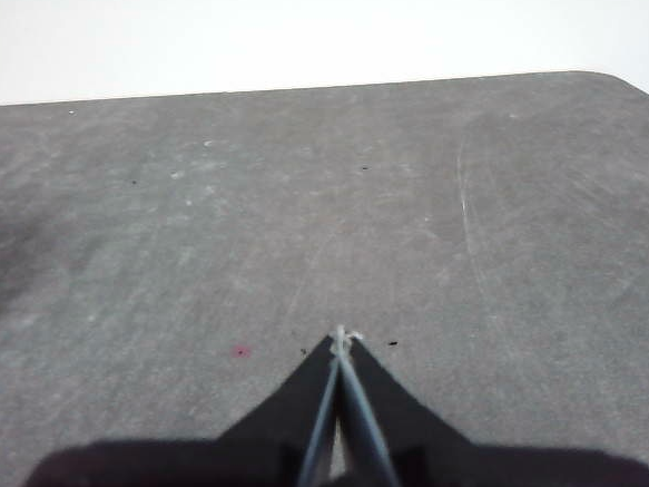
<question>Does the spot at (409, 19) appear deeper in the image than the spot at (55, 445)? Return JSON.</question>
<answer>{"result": true}</answer>
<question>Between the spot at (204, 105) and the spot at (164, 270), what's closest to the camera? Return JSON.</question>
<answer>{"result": "spot at (164, 270)"}</answer>
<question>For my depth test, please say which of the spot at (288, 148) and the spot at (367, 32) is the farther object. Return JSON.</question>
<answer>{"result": "spot at (367, 32)"}</answer>
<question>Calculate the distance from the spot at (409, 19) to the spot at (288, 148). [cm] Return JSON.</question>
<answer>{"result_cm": 28.2}</answer>
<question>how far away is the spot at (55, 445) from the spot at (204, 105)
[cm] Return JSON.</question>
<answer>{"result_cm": 52.2}</answer>
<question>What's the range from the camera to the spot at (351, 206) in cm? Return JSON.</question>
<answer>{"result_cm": 43.0}</answer>
